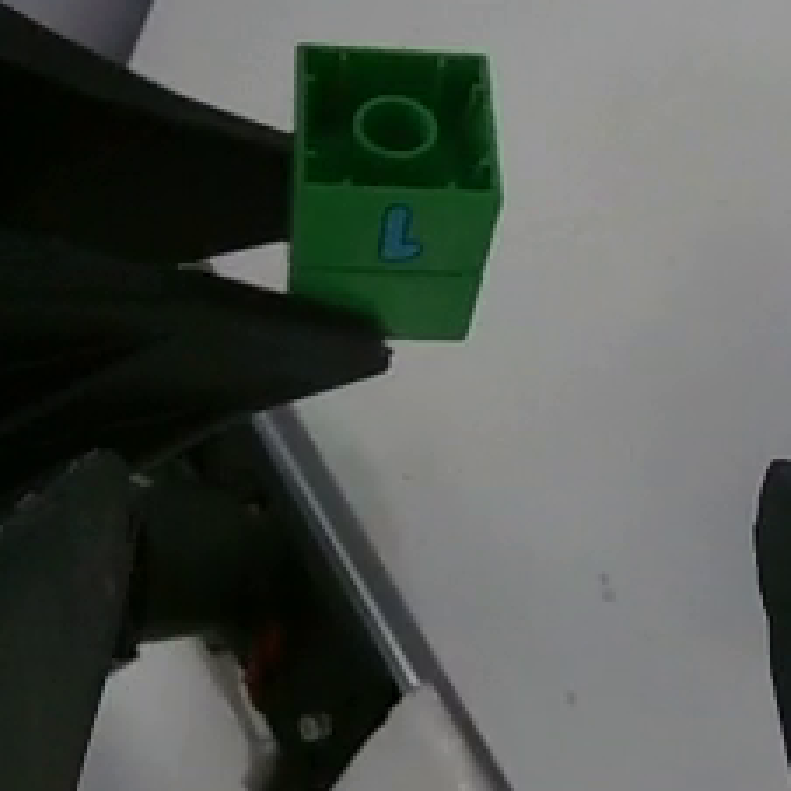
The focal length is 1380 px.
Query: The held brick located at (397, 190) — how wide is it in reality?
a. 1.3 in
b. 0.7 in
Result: a
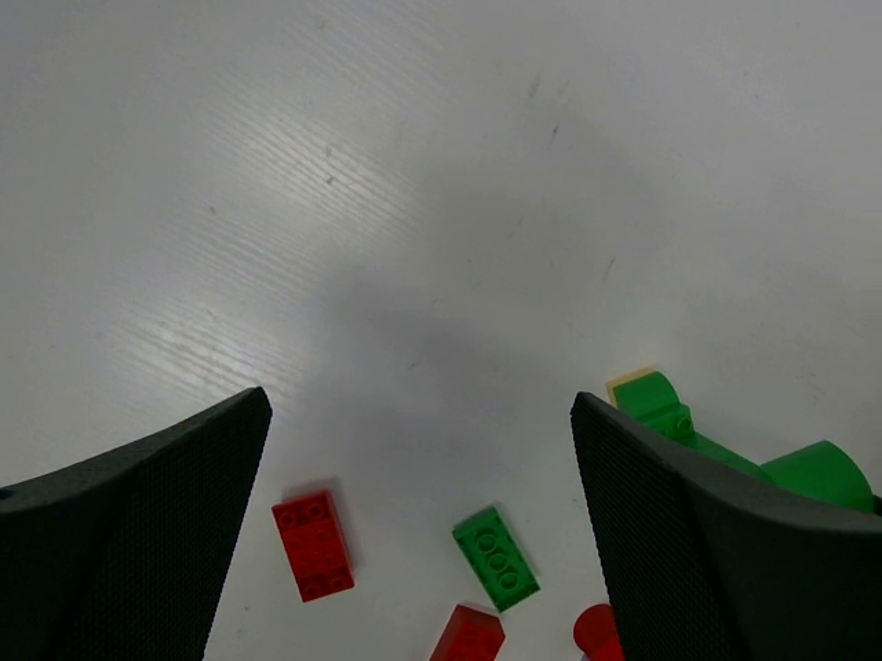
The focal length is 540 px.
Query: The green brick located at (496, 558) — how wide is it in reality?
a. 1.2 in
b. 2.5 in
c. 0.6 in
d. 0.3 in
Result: a
